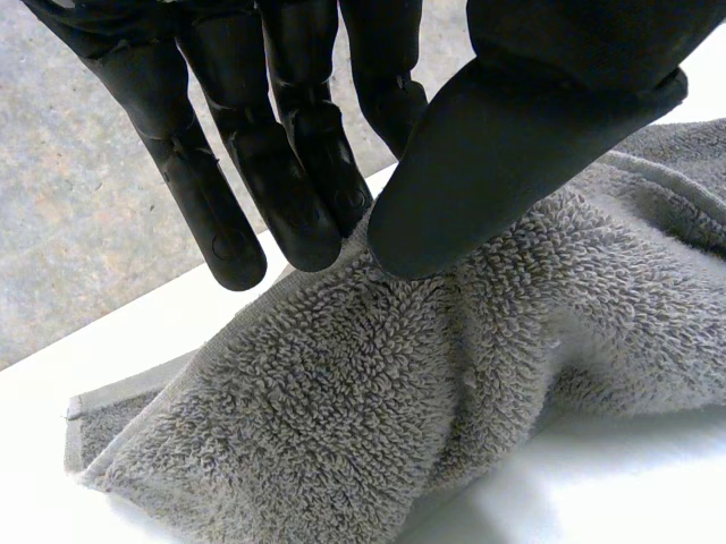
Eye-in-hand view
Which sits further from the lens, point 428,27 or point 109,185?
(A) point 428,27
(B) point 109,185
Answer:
A
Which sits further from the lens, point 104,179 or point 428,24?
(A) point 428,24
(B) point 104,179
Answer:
A
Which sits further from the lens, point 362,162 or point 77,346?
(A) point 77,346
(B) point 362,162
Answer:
B
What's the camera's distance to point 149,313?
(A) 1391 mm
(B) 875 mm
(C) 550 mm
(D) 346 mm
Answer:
C
